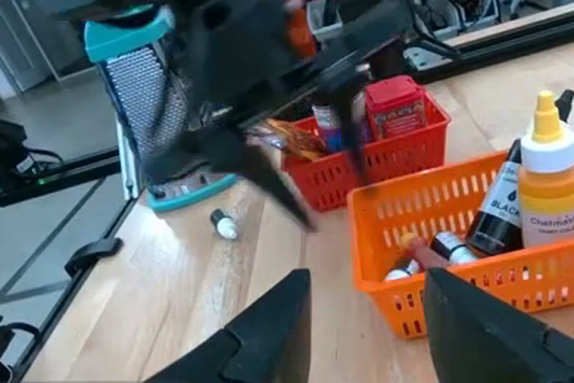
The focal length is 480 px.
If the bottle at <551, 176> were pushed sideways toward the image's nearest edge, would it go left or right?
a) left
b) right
b) right
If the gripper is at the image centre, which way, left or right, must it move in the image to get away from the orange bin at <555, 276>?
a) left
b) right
a) left
